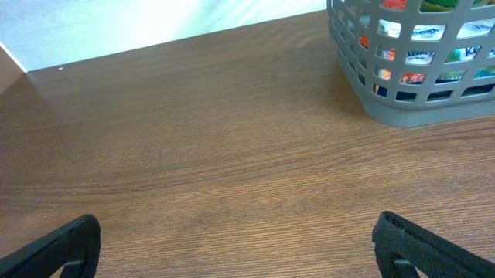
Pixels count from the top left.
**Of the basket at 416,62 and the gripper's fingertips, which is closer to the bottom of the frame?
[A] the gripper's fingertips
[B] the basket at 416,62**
[A]

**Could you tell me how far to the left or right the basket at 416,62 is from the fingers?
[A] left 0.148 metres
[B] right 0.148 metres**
[B]

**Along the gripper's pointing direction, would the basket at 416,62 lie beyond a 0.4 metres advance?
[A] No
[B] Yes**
[A]

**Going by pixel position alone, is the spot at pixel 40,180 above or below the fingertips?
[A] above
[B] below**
[A]

